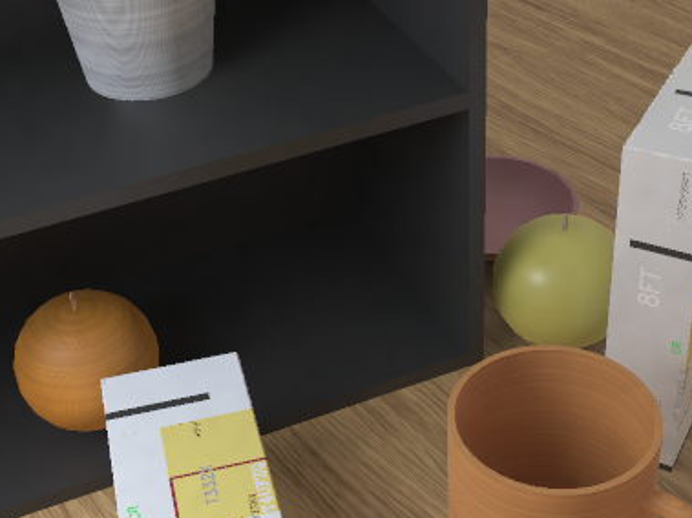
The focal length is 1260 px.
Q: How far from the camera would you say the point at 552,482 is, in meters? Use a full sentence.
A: In this image, the depth of the point at 552,482 is roughly 0.583 meters.
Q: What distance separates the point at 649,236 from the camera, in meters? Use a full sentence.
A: The point at 649,236 lies at roughly 0.555 meters from the camera.
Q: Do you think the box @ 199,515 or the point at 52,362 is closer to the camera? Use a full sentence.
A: Between the box @ 199,515 and the point at 52,362, the one closer to the camera is the box @ 199,515.
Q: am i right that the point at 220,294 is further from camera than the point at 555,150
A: no
